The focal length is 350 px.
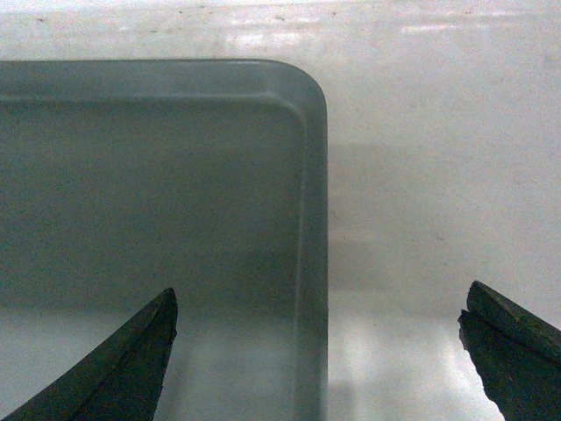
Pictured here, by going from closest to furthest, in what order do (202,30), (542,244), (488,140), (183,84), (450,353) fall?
1. (450,353)
2. (542,244)
3. (488,140)
4. (183,84)
5. (202,30)

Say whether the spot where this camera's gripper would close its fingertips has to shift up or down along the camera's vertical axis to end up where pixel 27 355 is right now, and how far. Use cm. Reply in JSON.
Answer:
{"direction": "down", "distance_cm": 2.2}

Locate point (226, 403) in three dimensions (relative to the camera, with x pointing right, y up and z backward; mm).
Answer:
(-17, -54, -101)

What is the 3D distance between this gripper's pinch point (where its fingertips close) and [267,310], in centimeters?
2.3

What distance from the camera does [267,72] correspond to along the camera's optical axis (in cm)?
17.7

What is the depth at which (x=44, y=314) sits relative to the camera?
121mm

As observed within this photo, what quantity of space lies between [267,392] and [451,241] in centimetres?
8.6

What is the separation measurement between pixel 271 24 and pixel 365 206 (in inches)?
5.56

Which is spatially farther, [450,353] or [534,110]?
[534,110]

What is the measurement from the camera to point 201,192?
0.496 ft

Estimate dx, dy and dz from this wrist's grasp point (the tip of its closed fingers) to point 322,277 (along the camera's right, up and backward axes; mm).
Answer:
(3, 3, -13)

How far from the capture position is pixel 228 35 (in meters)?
0.213

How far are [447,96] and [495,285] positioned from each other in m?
0.103

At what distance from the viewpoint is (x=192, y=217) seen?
0.143m

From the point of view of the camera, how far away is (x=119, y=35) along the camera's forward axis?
0.220 m

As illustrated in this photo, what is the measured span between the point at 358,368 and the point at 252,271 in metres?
0.048

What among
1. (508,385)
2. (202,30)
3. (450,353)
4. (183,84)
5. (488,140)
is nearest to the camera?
(508,385)

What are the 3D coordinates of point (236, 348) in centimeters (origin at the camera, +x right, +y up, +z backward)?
(-1.6, -4.1, -10.9)

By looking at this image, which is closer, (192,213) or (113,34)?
(192,213)

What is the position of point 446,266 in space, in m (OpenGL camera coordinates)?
(0.059, -0.018, -0.128)

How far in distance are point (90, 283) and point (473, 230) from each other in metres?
0.146

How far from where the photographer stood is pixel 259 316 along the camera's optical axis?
11.5cm

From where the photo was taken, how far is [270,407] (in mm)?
101

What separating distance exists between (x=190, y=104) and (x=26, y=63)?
99 millimetres

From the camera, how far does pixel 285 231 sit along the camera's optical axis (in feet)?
0.448

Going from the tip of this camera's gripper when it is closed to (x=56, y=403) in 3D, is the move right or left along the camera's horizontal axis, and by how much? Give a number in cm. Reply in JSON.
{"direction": "left", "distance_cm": 5.0}

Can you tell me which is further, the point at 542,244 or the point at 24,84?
the point at 24,84
